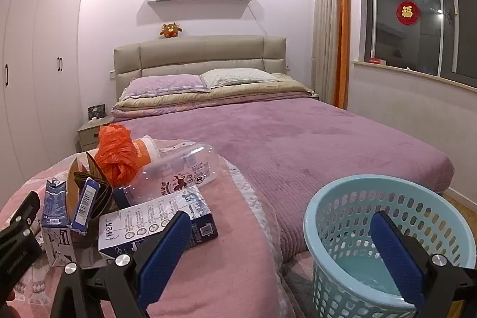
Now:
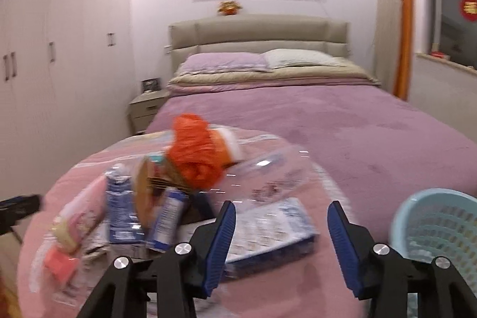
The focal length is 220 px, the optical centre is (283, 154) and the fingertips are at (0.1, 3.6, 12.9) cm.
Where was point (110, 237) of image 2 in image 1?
[44, 222]
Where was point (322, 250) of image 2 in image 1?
[225, 235]
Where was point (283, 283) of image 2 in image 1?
[187, 265]
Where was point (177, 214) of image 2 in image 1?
[92, 199]
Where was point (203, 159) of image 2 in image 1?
[122, 159]
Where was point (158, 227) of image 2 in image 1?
[78, 211]
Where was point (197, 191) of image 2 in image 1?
[117, 188]
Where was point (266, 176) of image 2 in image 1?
[175, 171]
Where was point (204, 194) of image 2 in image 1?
[122, 190]
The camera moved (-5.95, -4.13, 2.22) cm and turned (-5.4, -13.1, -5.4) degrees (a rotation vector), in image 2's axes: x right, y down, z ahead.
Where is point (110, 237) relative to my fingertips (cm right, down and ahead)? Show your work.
Same point in image 1: (44, 222)
Lens distortion: noticeable, but triangulation still works here
Corrected for the turn = (44, 222) rotated by (5.4, 13.1, 5.4) degrees = (133, 174)
Shift in y = 174 − 237 = -63 px
Pixels from centre = 174 − 154 = 20 px
Depth = (focal length × move down − pixels from centre × move ahead) ÷ shift = (220 × (-4.13) − 20 × 2.22) ÷ (-63) = (-908.6 − 44.4) ÷ (-63) = -953 ÷ (-63) = 15.1 cm
Right of the camera ≈ -16.8 cm
Down from the camera ≈ 8.0 cm
From the fingertips = (right, down, depth) − fingertips = (-16.8, 8.0, 15.1) − (0.1, 3.6, 12.9) = (-16.9, 4.4, 2.2) cm
Between the fingers? no
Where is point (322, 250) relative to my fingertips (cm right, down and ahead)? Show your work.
Same point in image 1: (225, 235)
Lens distortion: too large to triangulate
Estimated depth ≈ 22.1 cm
Right of the camera ≈ 4.2 cm
Down from the camera ≈ 10.5 cm
From the fingertips = (right, down, depth) − fingertips = (4.2, 10.5, 22.1) − (0.1, 3.6, 12.9) = (4.1, 6.9, 9.2) cm
Between the fingers? no
